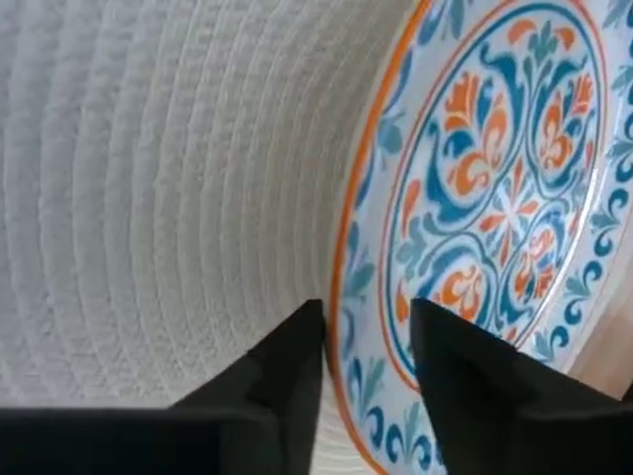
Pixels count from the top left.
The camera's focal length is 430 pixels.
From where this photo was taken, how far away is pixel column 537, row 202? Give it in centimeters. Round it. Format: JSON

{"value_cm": 17}

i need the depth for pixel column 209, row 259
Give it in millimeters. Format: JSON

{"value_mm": 109}

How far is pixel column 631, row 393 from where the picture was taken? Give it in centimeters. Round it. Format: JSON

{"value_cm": 40}

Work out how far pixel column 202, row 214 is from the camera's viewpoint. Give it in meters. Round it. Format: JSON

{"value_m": 0.10}

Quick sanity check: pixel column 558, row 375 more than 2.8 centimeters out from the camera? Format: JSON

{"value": true}

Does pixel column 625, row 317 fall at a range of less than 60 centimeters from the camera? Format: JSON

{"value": true}

